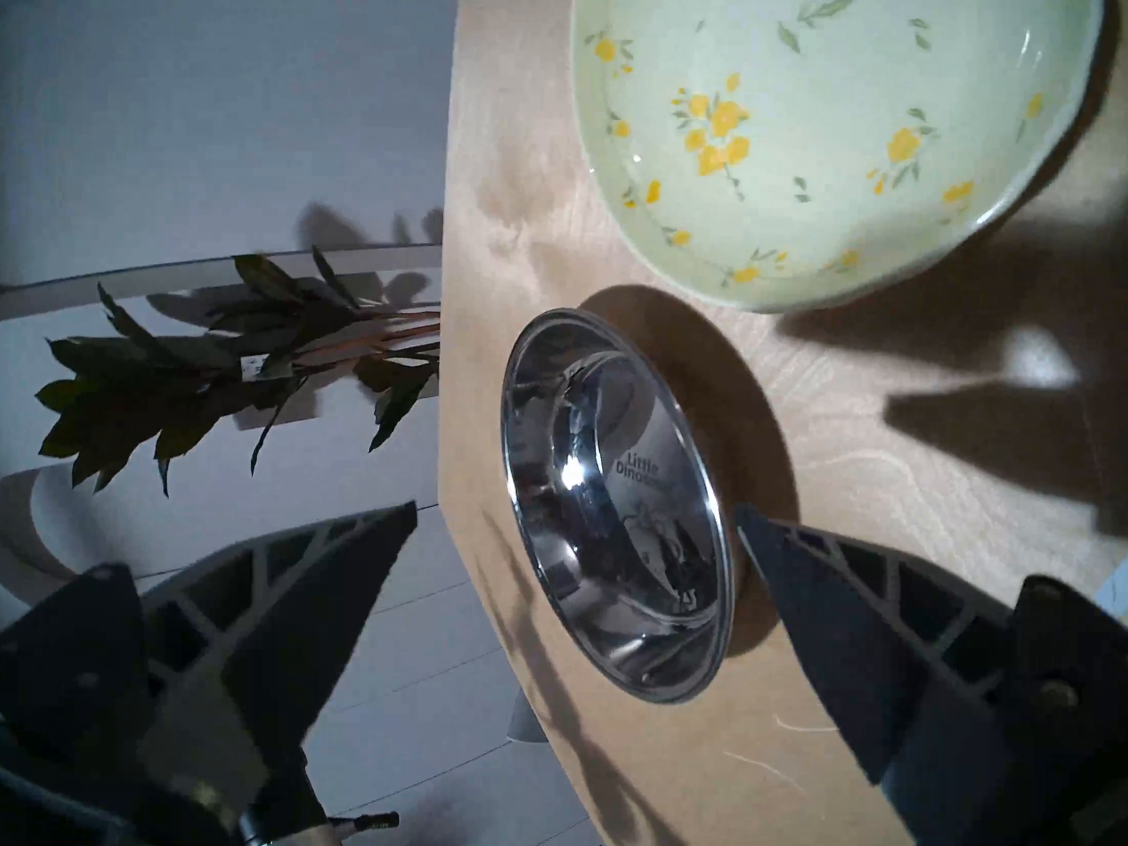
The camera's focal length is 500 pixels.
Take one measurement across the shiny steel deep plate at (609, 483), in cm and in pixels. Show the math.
Actual span ≈ 18.7 cm
Edge pixels: (541, 315), (689, 698)
Apparent span = √((689 - 541)² + (698 - 315)²) = 411 px
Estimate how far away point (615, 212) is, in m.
0.189
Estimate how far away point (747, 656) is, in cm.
21.9
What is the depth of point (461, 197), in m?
0.416
